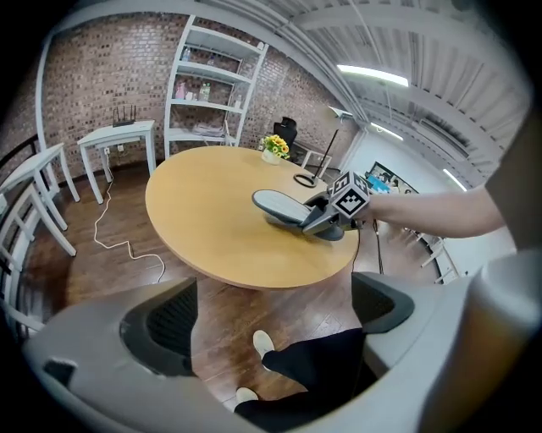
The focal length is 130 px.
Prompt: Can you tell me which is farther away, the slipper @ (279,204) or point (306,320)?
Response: point (306,320)

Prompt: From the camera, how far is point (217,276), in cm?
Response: around 23.3 cm

